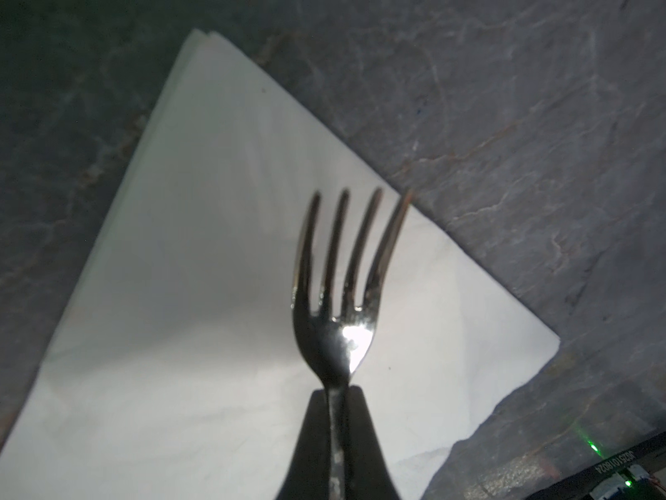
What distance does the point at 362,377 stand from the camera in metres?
0.120

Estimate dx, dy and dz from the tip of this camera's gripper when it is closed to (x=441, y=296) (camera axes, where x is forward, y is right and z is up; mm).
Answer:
(17, 45, 32)

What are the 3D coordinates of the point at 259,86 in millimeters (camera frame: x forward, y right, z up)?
(65, -17, 36)

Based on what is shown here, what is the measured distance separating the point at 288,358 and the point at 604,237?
144 millimetres

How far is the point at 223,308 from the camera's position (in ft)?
0.290

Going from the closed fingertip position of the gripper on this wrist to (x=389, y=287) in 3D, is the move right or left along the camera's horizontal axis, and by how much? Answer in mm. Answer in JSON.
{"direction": "right", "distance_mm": 23}

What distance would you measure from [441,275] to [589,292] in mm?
95

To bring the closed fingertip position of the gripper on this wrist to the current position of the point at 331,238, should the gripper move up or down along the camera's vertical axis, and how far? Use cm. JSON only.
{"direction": "up", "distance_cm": 5.3}

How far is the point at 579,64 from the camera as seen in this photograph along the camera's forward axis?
0.086 metres

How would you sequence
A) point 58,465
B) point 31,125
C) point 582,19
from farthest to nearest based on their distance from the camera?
point 58,465 → point 582,19 → point 31,125

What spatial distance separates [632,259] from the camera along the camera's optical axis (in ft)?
0.457

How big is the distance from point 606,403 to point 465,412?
14.5 centimetres

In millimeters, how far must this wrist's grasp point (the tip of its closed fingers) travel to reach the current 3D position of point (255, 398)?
32

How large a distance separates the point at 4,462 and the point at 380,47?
170mm

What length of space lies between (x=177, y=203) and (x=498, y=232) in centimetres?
10.9

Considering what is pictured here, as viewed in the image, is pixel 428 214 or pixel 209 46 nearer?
pixel 209 46

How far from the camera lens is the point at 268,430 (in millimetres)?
121

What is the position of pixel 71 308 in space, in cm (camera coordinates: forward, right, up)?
(7.8, -7.3, -1.5)

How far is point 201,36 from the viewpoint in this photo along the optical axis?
0.193 ft

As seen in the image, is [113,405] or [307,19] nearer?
[307,19]

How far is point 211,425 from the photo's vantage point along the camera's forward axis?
111 millimetres

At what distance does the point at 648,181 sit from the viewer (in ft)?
0.384

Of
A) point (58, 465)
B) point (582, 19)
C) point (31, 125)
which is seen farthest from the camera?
point (58, 465)

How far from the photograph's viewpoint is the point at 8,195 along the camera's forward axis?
63 mm

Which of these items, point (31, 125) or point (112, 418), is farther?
point (112, 418)

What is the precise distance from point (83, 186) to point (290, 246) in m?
0.052

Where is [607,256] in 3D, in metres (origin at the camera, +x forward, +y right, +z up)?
(0.132, 0.127, -0.003)
